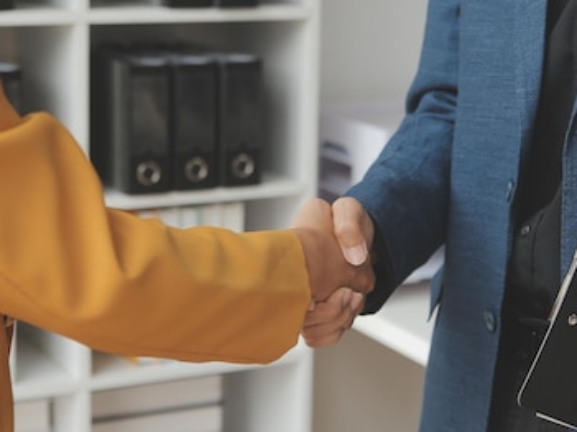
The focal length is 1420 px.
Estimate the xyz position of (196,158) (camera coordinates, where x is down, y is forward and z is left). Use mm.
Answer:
(-115, 2856, 184)

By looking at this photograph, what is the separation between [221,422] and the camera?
317 cm

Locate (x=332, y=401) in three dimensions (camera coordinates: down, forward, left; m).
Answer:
(0.46, 3.52, -0.11)

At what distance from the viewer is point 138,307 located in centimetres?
136

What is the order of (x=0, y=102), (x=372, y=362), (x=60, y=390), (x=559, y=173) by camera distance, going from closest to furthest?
1. (x=0, y=102)
2. (x=559, y=173)
3. (x=60, y=390)
4. (x=372, y=362)

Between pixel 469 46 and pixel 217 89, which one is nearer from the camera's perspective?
pixel 469 46

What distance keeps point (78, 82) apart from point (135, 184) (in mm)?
232

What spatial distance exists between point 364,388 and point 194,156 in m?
0.96

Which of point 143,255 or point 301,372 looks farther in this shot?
point 301,372

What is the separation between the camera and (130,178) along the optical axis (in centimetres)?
279

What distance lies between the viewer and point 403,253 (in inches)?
67.3

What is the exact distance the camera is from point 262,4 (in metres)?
2.99

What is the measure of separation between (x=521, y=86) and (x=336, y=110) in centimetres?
174

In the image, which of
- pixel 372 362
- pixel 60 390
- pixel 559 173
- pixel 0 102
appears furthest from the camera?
pixel 372 362

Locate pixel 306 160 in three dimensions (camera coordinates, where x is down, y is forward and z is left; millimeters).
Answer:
(-118, 2998, -38)

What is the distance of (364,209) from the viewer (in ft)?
5.57

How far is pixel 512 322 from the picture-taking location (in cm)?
160

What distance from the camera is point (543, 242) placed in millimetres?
1547

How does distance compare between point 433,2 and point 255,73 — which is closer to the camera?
point 433,2

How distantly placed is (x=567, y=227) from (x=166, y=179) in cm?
146

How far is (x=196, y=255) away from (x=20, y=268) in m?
0.20

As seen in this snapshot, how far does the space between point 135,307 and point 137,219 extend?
100 millimetres

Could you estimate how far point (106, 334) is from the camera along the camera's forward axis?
1368 mm
